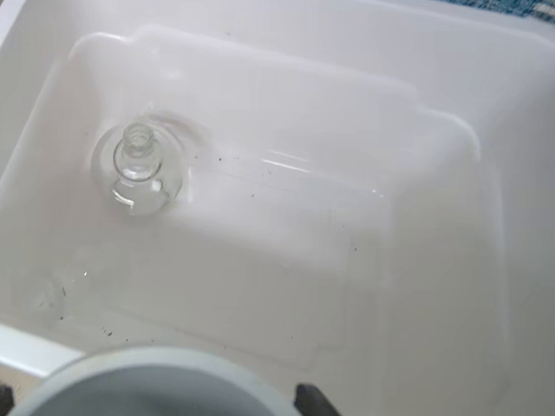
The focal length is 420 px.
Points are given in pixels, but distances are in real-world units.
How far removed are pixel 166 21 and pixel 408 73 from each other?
0.163 metres

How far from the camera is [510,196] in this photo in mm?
290

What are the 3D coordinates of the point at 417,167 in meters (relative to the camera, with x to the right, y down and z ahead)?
(0.102, -0.031, 0.372)

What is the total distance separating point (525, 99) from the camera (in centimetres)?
29.2

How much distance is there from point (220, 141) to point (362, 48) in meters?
0.149

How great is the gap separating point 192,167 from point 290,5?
0.543 ft

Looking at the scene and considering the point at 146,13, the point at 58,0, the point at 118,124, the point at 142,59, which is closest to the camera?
the point at 58,0

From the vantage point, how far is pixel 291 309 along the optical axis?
14.18 inches

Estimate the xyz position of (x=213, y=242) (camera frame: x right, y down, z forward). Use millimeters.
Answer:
(-57, 28, 361)

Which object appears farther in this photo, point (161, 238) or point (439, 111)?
point (161, 238)

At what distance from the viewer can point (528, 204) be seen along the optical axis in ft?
0.908

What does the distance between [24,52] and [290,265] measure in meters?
0.258

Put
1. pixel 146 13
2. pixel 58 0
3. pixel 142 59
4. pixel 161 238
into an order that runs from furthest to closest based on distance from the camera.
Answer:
pixel 161 238, pixel 142 59, pixel 146 13, pixel 58 0

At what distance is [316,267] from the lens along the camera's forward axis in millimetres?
378

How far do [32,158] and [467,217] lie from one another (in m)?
0.290

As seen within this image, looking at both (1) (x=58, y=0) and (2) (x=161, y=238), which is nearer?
(1) (x=58, y=0)

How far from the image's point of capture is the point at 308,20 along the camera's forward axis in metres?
0.275

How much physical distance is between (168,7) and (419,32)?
156mm

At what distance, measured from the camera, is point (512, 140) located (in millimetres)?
300

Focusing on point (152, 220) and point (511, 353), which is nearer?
point (511, 353)

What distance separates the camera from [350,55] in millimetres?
295

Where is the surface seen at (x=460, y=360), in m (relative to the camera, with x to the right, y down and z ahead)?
(0.099, 0.081, 0.291)

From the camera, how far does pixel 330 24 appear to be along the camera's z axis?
276 mm
